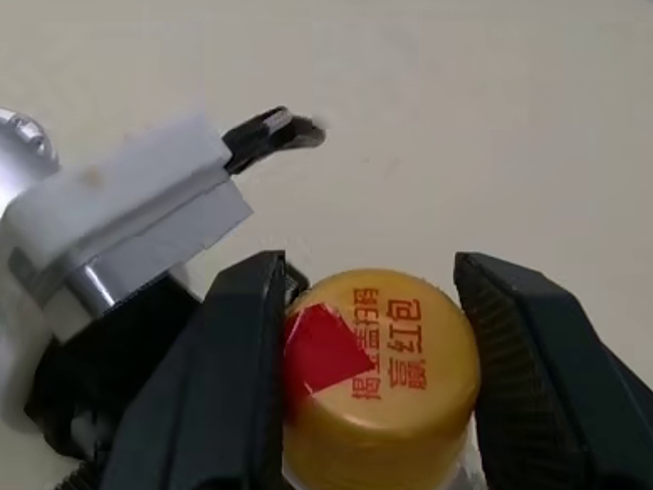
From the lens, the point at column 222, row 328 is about 8 centimetres away.
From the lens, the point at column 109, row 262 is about 13 centimetres away.
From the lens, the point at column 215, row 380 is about 7 centimetres away.
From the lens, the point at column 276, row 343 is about 8 centimetres away.
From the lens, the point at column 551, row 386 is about 7 centimetres away.
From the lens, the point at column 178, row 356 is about 7 centimetres away.
